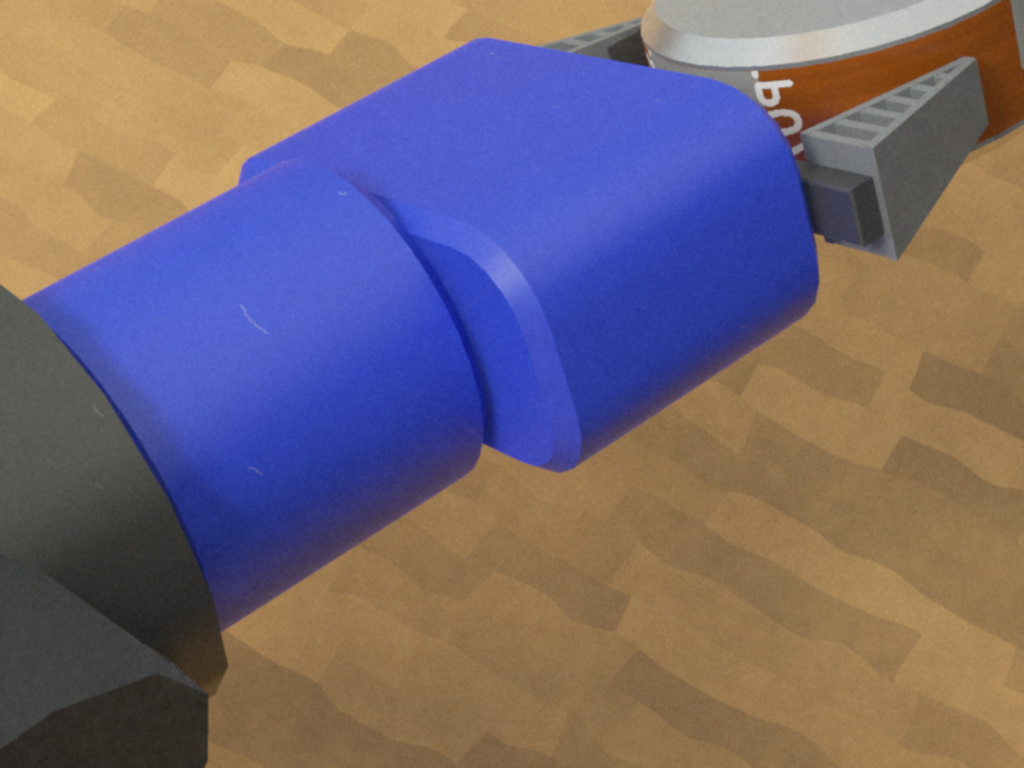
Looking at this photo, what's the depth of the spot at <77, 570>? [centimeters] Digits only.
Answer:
30.0
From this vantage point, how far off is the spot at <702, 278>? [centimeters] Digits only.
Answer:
34.3
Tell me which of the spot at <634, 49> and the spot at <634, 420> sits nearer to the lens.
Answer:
spot at <634, 420>
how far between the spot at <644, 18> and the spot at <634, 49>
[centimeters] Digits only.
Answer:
1.8
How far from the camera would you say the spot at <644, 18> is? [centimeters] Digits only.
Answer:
42.5
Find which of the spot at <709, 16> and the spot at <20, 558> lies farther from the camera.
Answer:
spot at <709, 16>
